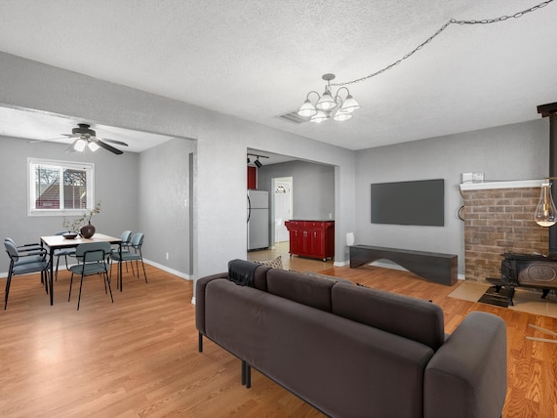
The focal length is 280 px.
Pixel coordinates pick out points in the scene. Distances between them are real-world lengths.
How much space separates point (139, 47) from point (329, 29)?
155cm

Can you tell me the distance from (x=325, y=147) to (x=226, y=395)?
4667 mm

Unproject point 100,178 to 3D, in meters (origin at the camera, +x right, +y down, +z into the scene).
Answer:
(-3.86, -0.67, 6.02)

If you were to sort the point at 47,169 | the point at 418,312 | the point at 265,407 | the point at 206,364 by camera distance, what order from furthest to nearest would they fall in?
the point at 47,169 → the point at 206,364 → the point at 265,407 → the point at 418,312

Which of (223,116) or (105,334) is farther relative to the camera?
(223,116)

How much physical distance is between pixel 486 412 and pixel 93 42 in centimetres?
337

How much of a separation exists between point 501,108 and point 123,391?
5.15m

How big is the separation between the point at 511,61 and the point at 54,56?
407 centimetres

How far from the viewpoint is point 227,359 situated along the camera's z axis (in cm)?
237

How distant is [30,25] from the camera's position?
79.5 inches

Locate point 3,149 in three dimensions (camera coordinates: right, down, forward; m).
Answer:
(-4.92, -1.06, 4.95)

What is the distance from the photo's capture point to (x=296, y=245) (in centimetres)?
708

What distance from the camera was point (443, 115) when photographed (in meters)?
3.98

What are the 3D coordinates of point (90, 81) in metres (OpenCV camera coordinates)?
(-1.91, -1.29, 2.81)

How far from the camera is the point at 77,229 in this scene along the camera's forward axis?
5680 millimetres

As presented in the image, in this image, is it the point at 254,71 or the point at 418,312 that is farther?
the point at 254,71

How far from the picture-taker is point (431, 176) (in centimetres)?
527

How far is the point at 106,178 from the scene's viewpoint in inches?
240

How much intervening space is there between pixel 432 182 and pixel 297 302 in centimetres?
456

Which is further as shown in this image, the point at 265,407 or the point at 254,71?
the point at 254,71

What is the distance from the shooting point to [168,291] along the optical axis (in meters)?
4.25

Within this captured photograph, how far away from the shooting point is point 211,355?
2.44 m

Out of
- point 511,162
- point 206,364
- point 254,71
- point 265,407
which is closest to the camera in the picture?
point 265,407
